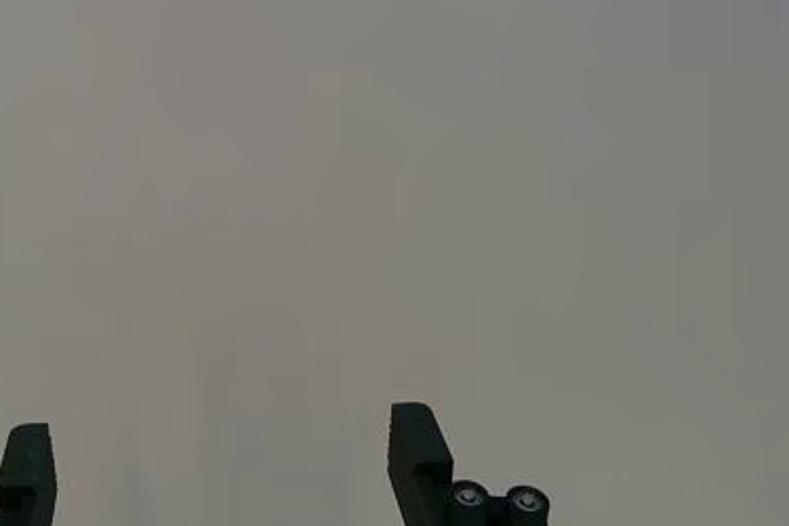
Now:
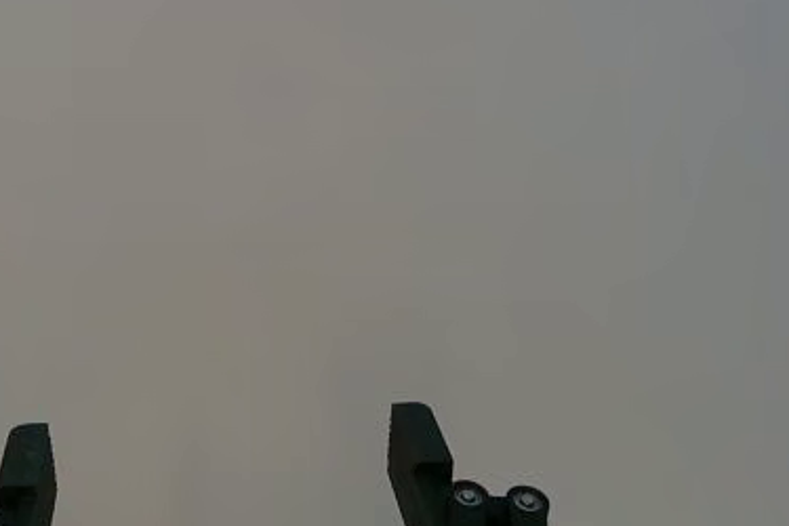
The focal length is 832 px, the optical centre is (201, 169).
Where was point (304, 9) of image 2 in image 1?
[45, 27]
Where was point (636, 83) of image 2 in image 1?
[366, 79]
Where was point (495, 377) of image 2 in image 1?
[270, 372]
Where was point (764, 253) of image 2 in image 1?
[493, 227]
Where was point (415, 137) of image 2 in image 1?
[168, 147]
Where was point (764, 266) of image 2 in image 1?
[494, 239]
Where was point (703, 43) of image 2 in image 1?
[421, 38]
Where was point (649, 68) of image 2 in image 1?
[376, 64]
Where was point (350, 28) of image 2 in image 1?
[93, 43]
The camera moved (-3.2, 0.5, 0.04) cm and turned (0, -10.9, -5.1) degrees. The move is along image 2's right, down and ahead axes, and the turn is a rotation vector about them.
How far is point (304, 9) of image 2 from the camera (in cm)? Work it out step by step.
Same point in image 1: (45, 27)
Lens distortion: small
With the camera's turn undone = (45, 27) rotated by (0, 10.9, 5.1) degrees = (218, 23)
Shift in x = 218 - 304 = -86 px
Pixels from centre = 218 - 201 = 17 px
Depth = (focal length · move right - pixels from centre · move ahead) / shift = (832 · (-3.2) - 17 · 0.04) / (-86) = (-2662.4 - 0.68) / (-86) = -2663.08 / (-86) = 31.0 cm
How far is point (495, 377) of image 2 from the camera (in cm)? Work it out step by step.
Same point in image 1: (270, 372)
Lens distortion: small
With the camera's turn undone = (270, 372) rotated by (0, 10.9, 5.1) degrees = (414, 391)
Shift in x = 414 - 495 = -81 px
Pixels from centre = 414 - 201 = 213 px
Depth = (focal length · move right - pixels from centre · move ahead) / shift = (832 · (-3.2) - 213 · 0.04) / (-81) = (-2662.4 - 8.52) / (-81) = -2670.92 / (-81) = 33.0 cm
